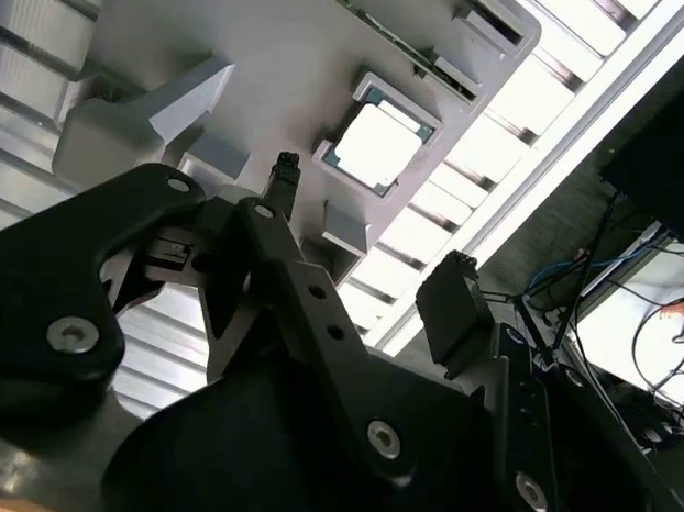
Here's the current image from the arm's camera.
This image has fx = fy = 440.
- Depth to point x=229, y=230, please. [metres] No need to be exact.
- It's roughly 0.10 m from the lens.
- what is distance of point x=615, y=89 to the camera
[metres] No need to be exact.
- About 0.27 m from the camera.
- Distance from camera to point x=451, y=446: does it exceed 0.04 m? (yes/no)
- yes
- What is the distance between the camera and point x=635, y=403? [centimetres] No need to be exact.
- Close to 160 cm.
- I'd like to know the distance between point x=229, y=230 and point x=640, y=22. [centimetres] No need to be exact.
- Estimated: 28 cm.
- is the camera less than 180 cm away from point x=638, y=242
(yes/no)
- yes
